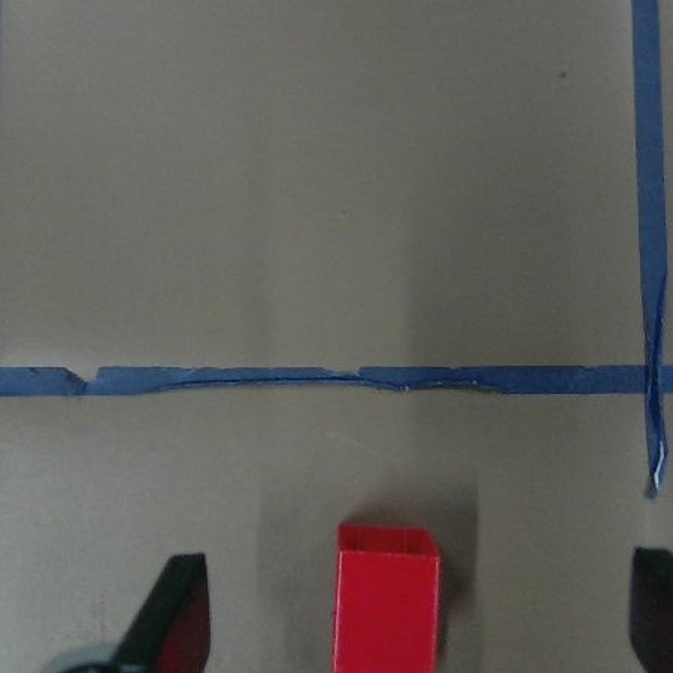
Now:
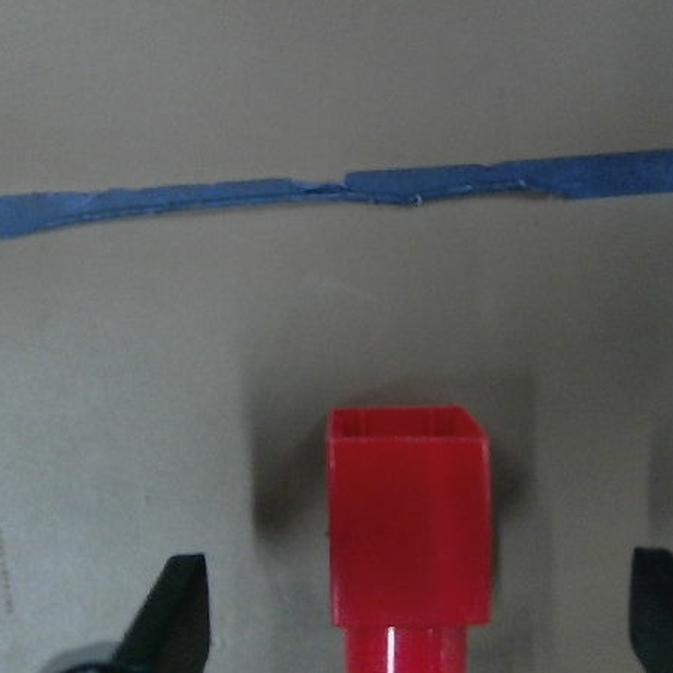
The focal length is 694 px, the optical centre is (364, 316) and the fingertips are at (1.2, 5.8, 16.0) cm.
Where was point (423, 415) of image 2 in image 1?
[399, 535]
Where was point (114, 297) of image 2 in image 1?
[198, 439]
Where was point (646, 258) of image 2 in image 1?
[555, 436]
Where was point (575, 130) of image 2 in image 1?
[512, 349]
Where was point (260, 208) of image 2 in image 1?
[301, 386]
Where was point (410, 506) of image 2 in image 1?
[387, 600]
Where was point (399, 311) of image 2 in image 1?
[388, 460]
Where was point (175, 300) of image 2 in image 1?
[239, 443]
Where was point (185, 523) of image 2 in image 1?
[231, 599]
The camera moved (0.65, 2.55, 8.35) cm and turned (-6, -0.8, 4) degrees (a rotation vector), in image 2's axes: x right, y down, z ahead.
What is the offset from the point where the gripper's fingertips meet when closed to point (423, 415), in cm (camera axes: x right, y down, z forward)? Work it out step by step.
Match in image 1: (399, 535)
Lens distortion: small
With the camera's turn undone = (399, 535) rotated by (6, 0.8, -4) degrees = (420, 454)
Shift in y = 454 - 415 = 39 px
Pixels from centre = 454 - 316 = 138 px
Depth = (focal length * move down - pixels from centre * move ahead) / shift = (694 * 2.55 - 138 * 8.35) / 39 = (1769.7 - 1152.3) / 39 = 617.4 / 39 = 15.8 cm
Right of the camera = (x - centre x) * depth / focal length = (423 - 364) * 15.8 / 694 = 1.3 cm
Down from the camera = (y - centre y) * depth / focal length = (415 - 316) * 15.8 / 694 = 2.3 cm
From the fingertips = (right, down, depth) - fingertips = (1.3, 2.3, 15.8) - (1.2, 5.8, 16.0) = (0.1, -3.5, -0.2) cm
Between the fingers? no
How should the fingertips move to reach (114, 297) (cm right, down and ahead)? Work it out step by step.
Match in image 1: (198, 439)
Lens distortion: small
With the camera's turn undone = (198, 439) rotated by (6, 0.8, -4) degrees = (217, 376)
Shift in x = 217 - 114 = 103 px
Pixels from centre = 217 - 364 = -147 px
Depth = (focal length * move right - pixels from centre * move ahead) / shift = (694 * 0.65 - (-147) * 8.35) / 103 = (451.1 - (-1227.45)) / 103 = 1678.55 / 103 = 16.3 cm
Right of the camera = (x - centre x) * depth / focal length = (114 - 364) * 16.3 / 694 = -5.9 cm
Down from the camera = (y - centre y) * depth / focal length = (297 - 316) * 16.3 / 694 = -0.4 cm
From the fingertips = (right, down, depth) - fingertips = (-5.9, -0.4, 16.3) - (1.2, 5.8, 16.0) = (-7.1, -6.2, 0.3) cm
Between the fingers? no
